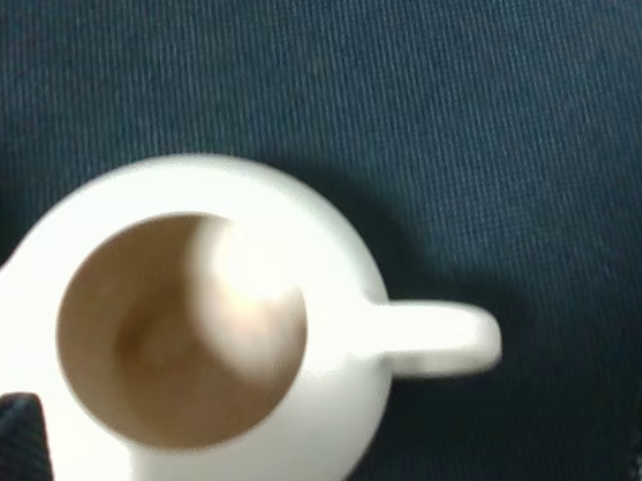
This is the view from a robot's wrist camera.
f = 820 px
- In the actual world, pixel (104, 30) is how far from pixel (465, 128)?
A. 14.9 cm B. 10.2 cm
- B
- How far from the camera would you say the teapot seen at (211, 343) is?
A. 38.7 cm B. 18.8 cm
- B
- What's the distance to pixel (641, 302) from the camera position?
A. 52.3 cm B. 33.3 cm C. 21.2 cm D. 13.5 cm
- C
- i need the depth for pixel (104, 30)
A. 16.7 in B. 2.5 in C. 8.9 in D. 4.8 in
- C
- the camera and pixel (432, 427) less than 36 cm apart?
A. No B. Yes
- B
